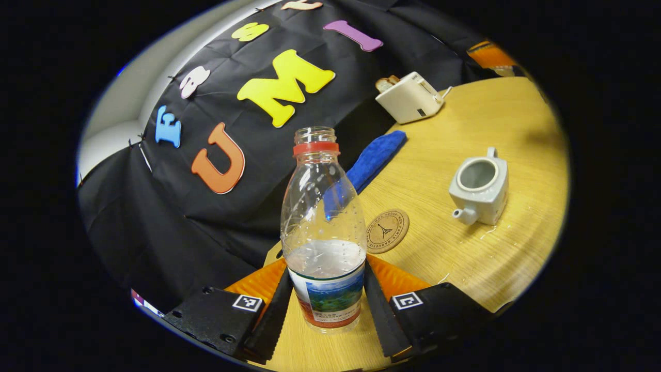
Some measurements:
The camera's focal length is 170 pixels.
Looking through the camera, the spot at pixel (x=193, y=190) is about 24.2 inches away.
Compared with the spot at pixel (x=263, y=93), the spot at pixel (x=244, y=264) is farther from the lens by 5.2 inches.
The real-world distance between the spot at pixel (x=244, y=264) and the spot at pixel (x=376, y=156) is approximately 32.2 inches.
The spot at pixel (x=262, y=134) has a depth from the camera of 23.2 inches.
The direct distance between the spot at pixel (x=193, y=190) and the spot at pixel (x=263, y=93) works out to 24.4 inches.
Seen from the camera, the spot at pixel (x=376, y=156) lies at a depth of 19.4 inches.
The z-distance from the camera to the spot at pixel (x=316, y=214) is 3.5 inches.
